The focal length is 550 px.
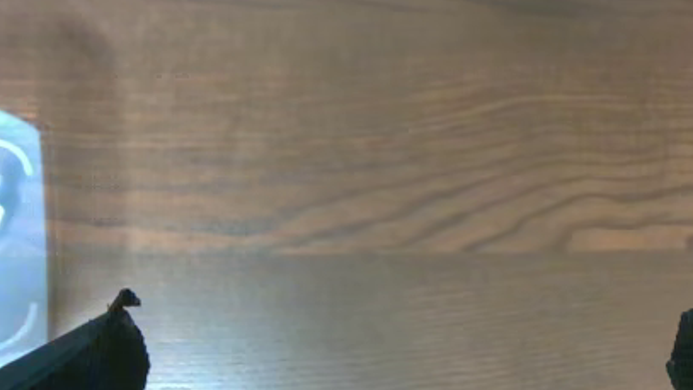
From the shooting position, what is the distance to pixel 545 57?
0.42 metres

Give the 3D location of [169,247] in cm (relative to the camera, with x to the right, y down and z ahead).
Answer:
(-12.6, 3.7, 41.7)

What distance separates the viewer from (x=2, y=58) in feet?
1.40

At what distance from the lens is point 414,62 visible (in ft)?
1.40

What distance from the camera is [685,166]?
0.42 metres

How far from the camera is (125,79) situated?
42.6cm

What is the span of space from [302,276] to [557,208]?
0.659ft

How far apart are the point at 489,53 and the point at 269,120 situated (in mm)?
180

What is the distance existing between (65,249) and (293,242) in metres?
0.16

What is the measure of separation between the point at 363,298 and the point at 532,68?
0.730 feet

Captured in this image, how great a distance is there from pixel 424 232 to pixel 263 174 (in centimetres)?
12.8

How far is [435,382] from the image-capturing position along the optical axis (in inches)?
16.06

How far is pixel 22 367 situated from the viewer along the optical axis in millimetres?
78

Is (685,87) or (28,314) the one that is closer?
(28,314)

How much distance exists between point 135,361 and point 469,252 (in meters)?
0.34

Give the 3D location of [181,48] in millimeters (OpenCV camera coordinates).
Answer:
(-125, -112, 428)

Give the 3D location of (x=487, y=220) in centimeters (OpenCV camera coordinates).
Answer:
(10.9, 1.9, 41.6)

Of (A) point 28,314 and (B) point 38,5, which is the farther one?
(B) point 38,5

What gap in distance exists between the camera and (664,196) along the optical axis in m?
0.42

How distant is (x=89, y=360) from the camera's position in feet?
0.28
